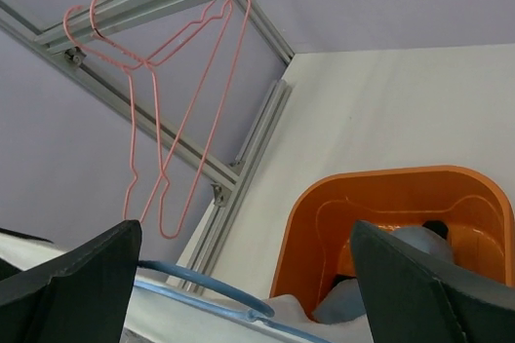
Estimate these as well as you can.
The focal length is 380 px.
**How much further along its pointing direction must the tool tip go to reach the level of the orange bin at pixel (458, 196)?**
approximately 0.218 meters

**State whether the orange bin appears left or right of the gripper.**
right

